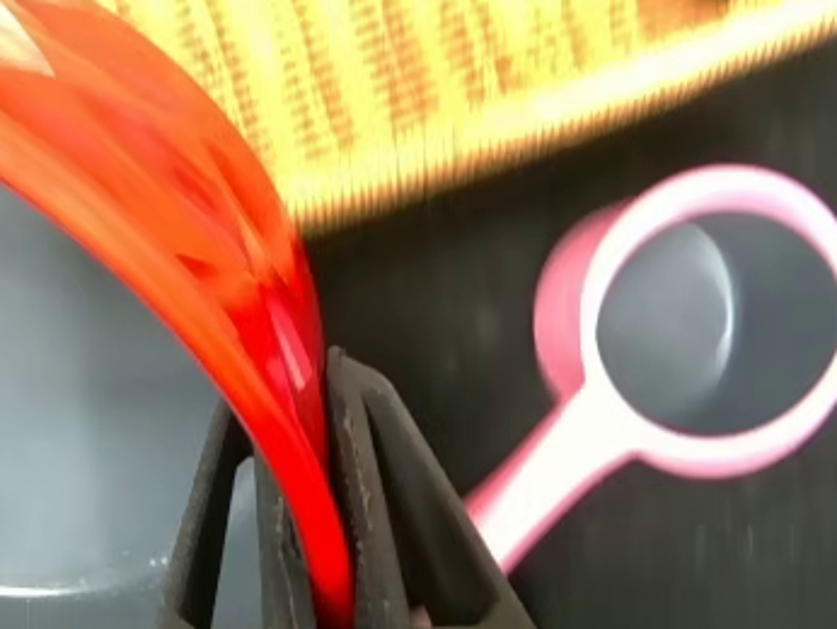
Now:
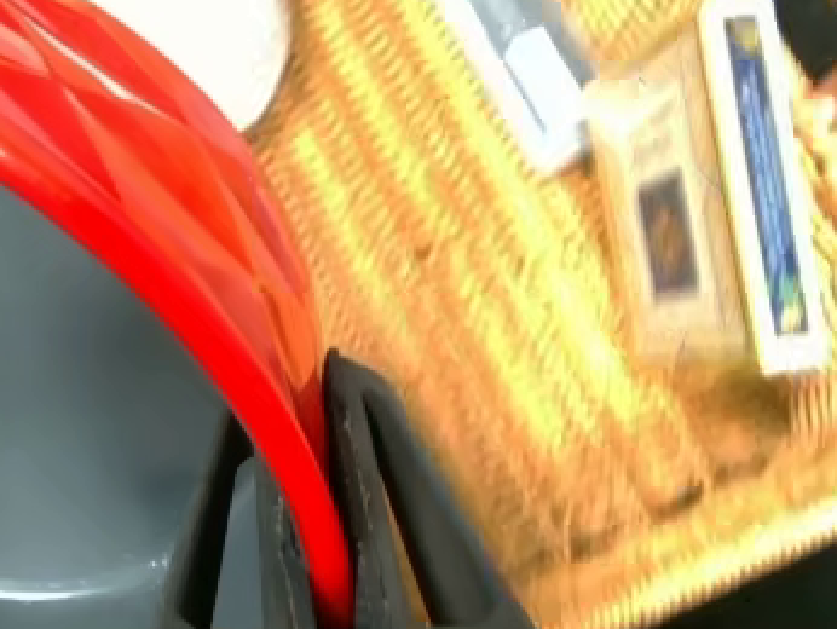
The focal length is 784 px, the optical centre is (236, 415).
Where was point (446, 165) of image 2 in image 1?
out of view
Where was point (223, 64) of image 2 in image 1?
out of view
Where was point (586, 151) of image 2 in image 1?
out of view
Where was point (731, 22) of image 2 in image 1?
out of view
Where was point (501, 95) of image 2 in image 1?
out of view
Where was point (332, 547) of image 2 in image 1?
on the gripper
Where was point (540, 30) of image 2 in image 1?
out of view
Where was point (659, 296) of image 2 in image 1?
out of view
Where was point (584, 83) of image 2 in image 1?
out of view
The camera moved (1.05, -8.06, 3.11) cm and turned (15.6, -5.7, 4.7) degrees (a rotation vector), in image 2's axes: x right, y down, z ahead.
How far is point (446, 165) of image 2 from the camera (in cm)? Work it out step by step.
Match in image 1: out of view, so can't triangulate
Depth by eye: about 27.2 cm
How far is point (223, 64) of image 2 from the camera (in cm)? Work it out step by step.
Match in image 1: out of view, so can't triangulate
Depth by eye: about 25.6 cm
